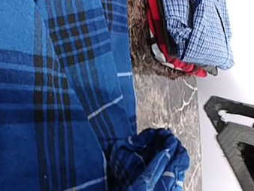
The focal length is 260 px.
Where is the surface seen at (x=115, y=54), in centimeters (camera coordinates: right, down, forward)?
(-1.1, -3.9, 24.4)

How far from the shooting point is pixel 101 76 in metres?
0.21

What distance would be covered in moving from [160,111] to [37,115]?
258 mm

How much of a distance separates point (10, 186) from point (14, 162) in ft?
0.04

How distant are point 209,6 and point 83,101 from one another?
0.27 meters

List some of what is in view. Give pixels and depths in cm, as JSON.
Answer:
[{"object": "red shirt", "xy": [155, 21], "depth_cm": 34.9}]

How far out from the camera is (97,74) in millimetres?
209

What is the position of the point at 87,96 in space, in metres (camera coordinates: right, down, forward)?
(-0.031, 0.001, 0.203)

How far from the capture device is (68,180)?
0.15 m

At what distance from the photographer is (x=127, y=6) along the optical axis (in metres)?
0.31

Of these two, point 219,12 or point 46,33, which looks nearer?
point 46,33

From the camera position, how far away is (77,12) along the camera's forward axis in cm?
18.7

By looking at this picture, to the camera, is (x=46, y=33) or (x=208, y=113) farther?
(x=208, y=113)

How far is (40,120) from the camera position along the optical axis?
0.14m

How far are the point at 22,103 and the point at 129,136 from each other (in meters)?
0.13

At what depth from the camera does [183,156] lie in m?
0.19

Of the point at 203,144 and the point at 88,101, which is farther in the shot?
the point at 203,144

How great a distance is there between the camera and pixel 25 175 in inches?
4.88
